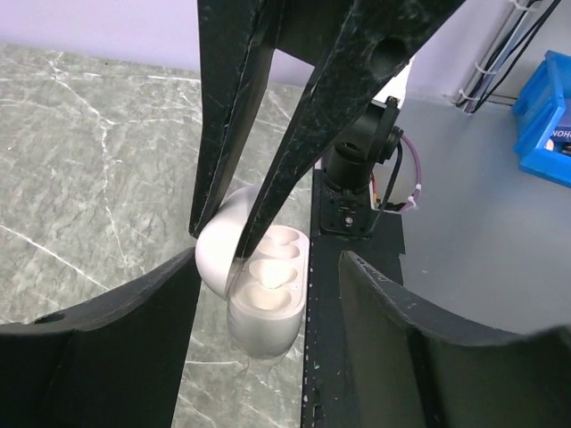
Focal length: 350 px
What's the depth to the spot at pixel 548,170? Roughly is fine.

roughly 55 cm

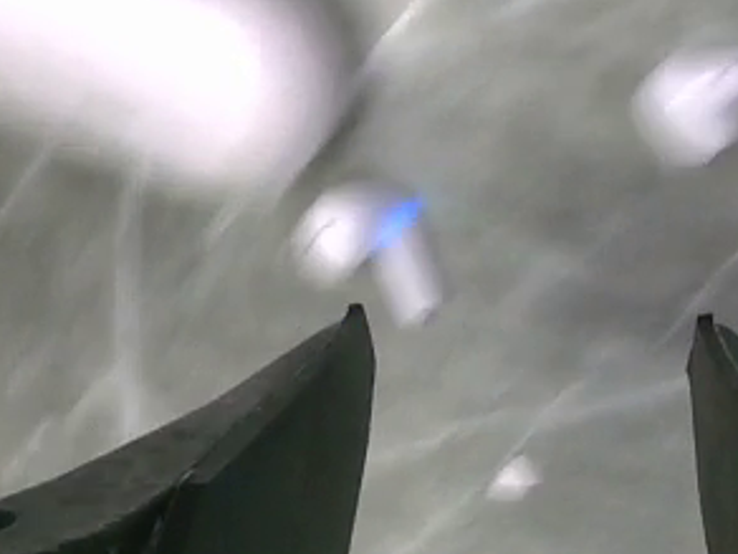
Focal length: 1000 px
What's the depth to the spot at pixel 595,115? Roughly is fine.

roughly 17 cm

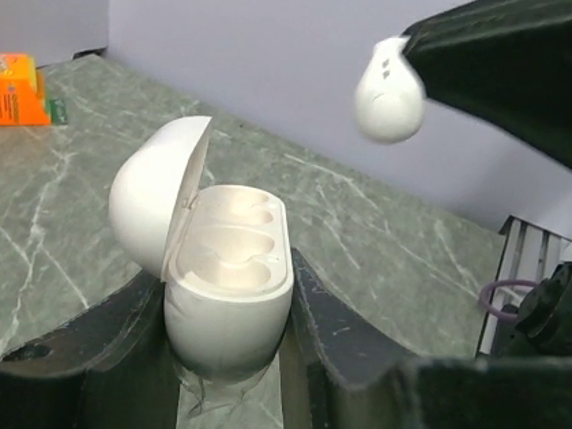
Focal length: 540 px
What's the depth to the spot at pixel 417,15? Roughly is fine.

roughly 66 cm

